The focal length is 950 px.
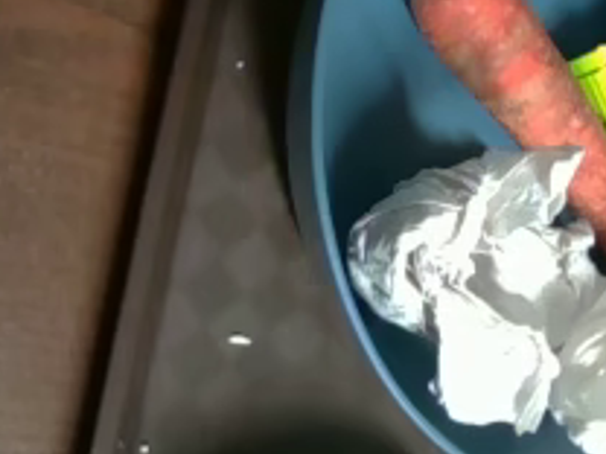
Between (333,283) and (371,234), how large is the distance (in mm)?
20

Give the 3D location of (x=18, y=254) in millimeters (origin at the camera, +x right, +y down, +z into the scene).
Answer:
(-62, 7, 220)

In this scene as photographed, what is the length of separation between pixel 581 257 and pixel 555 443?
0.058 metres

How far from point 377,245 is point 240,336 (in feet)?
0.167

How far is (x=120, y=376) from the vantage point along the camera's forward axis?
0.230m

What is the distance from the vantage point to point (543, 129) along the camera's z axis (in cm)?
25.4

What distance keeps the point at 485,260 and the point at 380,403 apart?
2.18 inches

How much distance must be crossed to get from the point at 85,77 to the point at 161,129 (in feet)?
0.065

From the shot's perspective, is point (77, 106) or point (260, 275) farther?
point (260, 275)

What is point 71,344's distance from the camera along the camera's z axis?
0.227 meters

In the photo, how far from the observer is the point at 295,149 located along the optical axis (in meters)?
0.213

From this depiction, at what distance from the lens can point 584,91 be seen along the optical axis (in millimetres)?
265

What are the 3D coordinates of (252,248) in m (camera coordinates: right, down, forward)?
(-0.012, 0.006, 0.243)

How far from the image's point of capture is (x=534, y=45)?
243 mm

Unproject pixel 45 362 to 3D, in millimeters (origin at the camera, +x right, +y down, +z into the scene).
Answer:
(-58, 31, 224)

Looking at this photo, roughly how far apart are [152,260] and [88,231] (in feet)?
0.052

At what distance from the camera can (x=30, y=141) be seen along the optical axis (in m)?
0.219

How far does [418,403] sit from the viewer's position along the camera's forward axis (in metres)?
0.214

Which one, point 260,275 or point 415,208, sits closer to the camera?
point 415,208

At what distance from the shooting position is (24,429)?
0.223 meters
